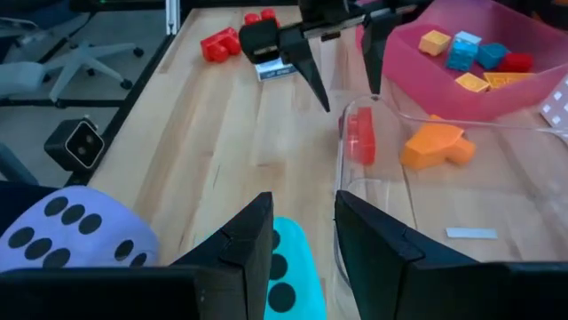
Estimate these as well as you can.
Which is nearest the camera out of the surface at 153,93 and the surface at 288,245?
The surface at 288,245.
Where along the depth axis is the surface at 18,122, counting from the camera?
About 1765 mm.
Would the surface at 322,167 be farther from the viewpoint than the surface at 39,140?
No.
